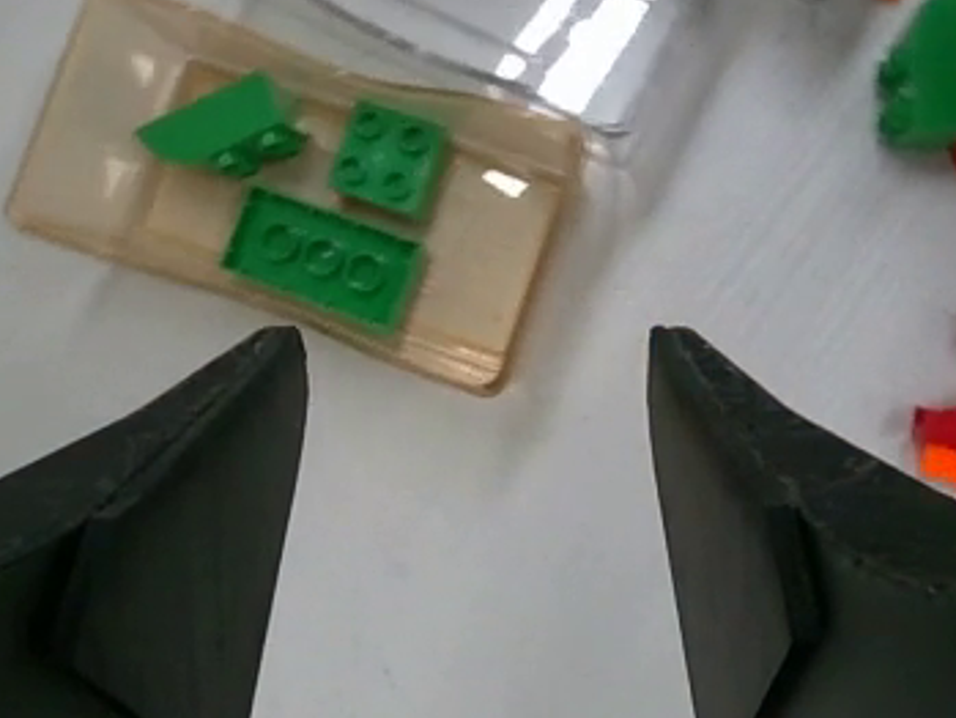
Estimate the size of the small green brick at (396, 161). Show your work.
Real size: about 3.5 cm
Opposite edges: (340, 143), (439, 176)
Apparent size = sqrt((439 - 340)^2 + (176 - 143)^2) = 104 px
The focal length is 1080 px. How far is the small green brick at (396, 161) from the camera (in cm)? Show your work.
Distance from the camera = focal length * real size / apparent size = 1080 * 3.5 / 104 = 36.3 cm
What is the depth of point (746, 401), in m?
0.111
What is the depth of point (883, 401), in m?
0.344
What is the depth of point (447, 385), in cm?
36.1
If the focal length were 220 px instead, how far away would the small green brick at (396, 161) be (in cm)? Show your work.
Distance from the camera = focal length * real size / apparent size = 220 * 3.5 / 104 = 7.4 cm
